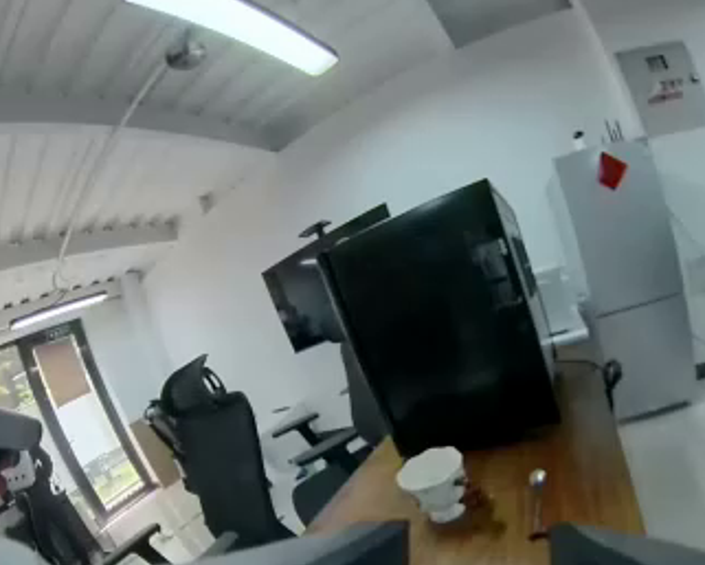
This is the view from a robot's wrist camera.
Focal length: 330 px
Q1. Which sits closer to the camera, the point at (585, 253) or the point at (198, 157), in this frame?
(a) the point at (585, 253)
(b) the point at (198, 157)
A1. (a)

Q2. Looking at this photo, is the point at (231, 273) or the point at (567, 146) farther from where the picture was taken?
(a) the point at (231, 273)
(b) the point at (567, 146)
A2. (a)

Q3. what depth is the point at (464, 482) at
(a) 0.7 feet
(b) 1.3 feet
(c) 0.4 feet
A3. (b)

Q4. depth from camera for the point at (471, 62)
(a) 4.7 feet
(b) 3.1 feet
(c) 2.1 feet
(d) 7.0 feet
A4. (d)

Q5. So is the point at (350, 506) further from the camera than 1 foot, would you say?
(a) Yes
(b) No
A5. (a)

